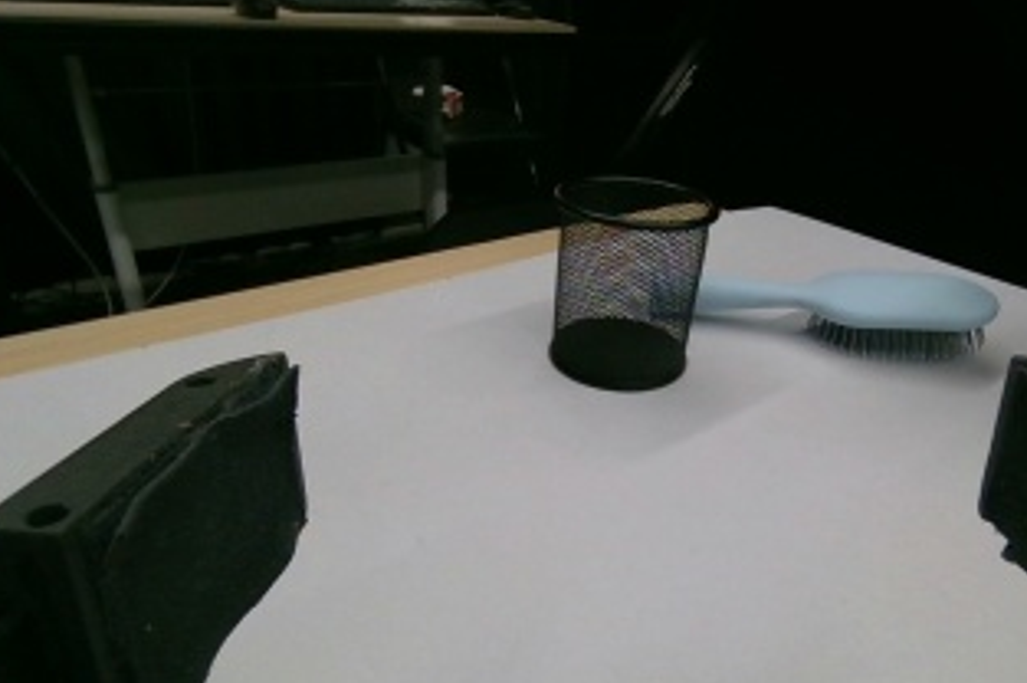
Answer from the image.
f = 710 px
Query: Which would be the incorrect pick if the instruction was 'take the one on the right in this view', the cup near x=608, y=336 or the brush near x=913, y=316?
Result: the cup
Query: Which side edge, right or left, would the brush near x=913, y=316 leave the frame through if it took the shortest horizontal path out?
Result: right
